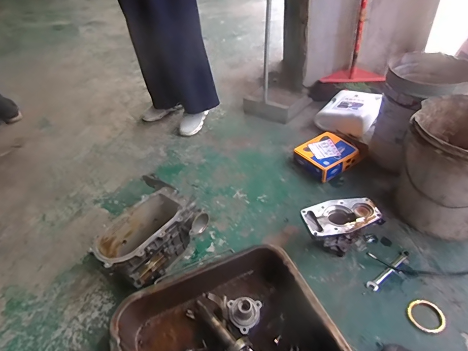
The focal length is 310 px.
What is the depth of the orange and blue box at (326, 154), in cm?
117.5
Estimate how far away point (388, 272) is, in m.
0.828
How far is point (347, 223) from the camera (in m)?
0.832
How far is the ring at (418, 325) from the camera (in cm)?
73.2
